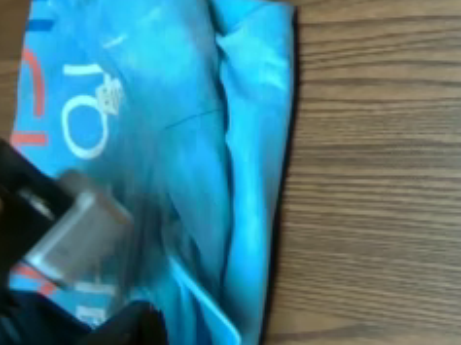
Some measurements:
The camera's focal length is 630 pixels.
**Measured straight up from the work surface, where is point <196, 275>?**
Around 0.9 inches.

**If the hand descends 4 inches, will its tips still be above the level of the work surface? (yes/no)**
Yes.

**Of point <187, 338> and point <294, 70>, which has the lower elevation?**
Point <294, 70>.

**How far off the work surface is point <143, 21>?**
Around 1.5 inches.

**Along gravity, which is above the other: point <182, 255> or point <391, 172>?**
Point <182, 255>.

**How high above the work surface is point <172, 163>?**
Around 1.0 inches.

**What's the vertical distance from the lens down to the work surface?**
Around 11.5 inches.

